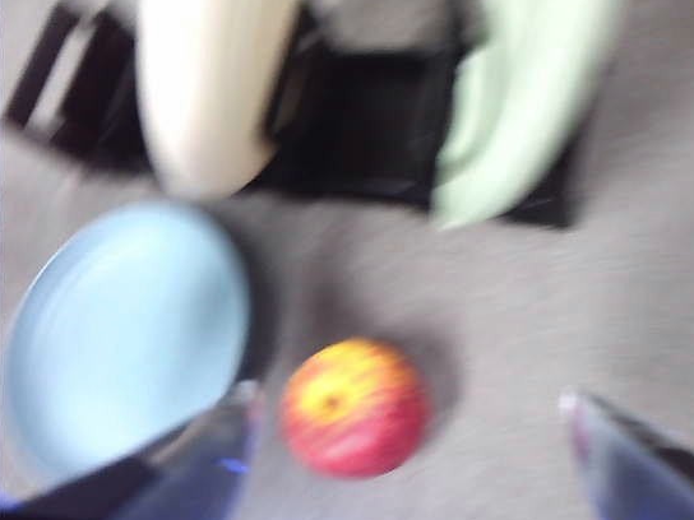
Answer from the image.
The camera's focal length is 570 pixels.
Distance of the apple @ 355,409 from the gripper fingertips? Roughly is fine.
15 centimeters
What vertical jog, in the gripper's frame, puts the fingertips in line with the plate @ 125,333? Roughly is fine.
11 centimeters down
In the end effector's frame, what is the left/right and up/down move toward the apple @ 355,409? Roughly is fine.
3 centimeters left; 8 centimeters down
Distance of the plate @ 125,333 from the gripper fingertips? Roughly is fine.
35 centimeters
